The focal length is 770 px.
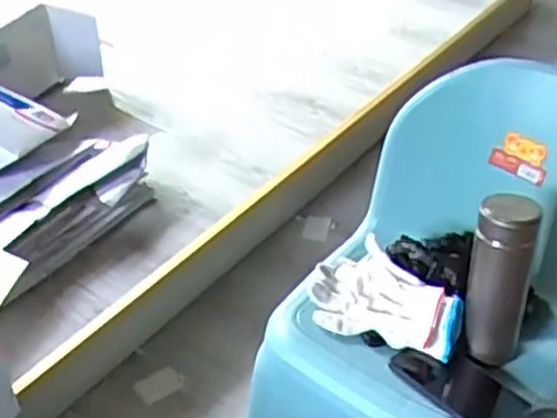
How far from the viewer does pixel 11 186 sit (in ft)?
3.805

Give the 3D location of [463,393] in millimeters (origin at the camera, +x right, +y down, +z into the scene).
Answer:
(202, 202, 848)

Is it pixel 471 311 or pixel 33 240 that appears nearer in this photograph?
pixel 471 311

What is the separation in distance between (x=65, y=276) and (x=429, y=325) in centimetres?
57.6

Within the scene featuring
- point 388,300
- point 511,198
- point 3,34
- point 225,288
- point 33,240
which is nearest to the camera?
point 511,198

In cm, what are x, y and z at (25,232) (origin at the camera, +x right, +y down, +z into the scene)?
(-35.7, 3.3, 108.2)

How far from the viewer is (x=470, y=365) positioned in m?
0.831

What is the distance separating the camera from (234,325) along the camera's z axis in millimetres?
1201

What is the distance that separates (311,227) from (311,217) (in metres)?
0.018

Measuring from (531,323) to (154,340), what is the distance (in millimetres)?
576

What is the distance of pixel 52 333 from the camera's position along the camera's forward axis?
3.428 ft

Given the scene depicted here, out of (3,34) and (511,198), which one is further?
(3,34)

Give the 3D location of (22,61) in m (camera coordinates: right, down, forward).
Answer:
(-0.482, -0.278, 1.441)

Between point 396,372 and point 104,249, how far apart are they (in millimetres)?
540

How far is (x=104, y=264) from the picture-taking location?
3.871ft

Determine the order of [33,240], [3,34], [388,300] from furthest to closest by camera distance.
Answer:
1. [3,34]
2. [33,240]
3. [388,300]

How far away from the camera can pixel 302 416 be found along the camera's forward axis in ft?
2.867

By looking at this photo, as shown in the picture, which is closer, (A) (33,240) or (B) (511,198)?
(B) (511,198)

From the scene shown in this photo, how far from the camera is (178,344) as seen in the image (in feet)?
3.879

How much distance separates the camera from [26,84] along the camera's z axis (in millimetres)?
1453

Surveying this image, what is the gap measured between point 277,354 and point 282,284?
413 millimetres

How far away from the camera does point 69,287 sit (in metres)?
1.143

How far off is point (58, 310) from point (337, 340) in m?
0.448
